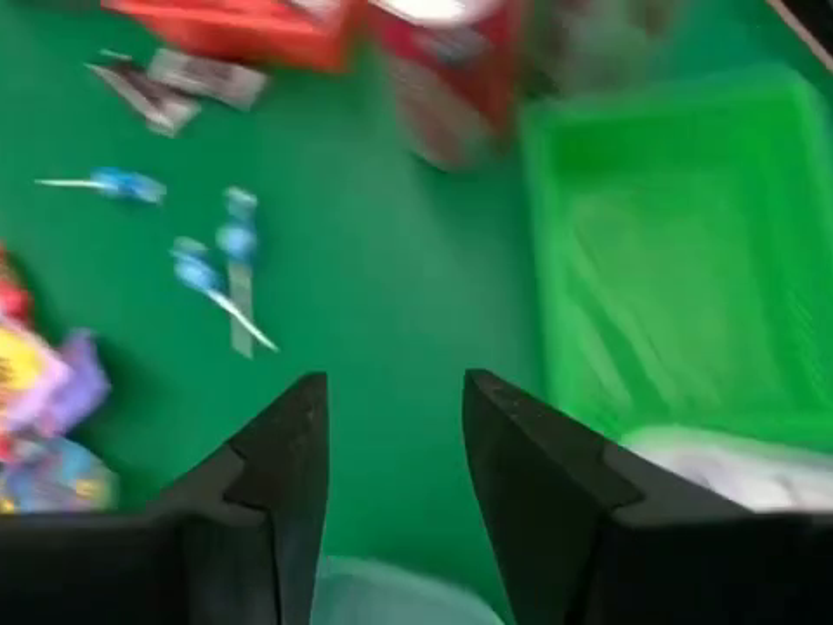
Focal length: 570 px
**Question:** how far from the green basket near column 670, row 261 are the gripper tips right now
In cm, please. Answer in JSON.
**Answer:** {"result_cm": 23.7}

